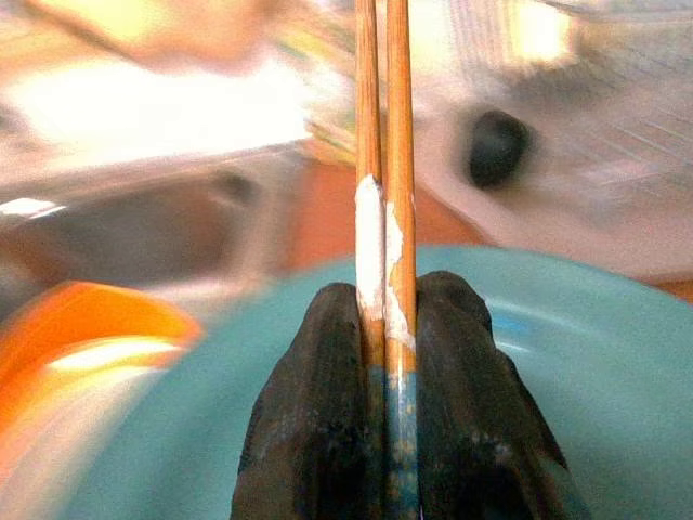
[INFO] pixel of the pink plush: not found
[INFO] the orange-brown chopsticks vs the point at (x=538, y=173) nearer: the orange-brown chopsticks
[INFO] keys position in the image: not in this picture
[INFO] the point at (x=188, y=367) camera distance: 17.3cm
